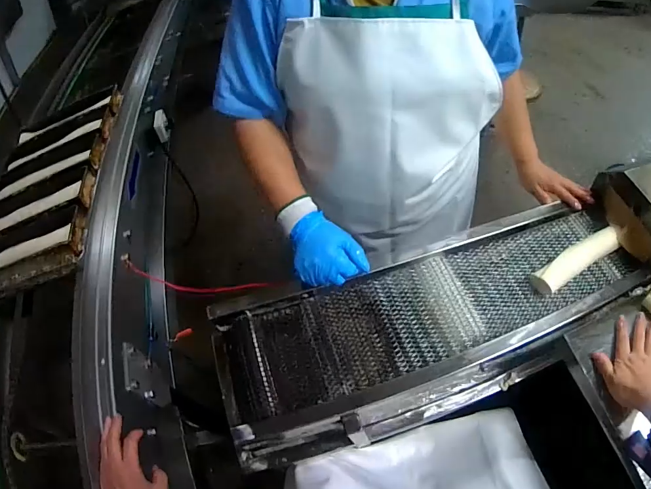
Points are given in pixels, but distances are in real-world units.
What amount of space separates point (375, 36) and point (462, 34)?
131 mm

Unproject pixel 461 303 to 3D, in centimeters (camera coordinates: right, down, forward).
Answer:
(20.6, 9.4, 59.4)

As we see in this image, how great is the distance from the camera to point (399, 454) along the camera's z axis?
2.096 ft

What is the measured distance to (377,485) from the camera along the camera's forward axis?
574 mm

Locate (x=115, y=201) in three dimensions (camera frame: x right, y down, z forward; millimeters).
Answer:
(-486, -84, 824)

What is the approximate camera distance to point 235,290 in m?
0.74

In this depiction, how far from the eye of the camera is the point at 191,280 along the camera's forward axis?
203.9 cm

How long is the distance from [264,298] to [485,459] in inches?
18.32

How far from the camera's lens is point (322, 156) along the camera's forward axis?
0.63 m

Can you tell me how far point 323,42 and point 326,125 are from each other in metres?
0.13

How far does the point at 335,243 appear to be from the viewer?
2.033ft

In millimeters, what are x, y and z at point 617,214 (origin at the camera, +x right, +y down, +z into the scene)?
(523, -49, 590)

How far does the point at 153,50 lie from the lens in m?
1.35

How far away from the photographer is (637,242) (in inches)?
21.83

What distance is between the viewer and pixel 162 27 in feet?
5.04
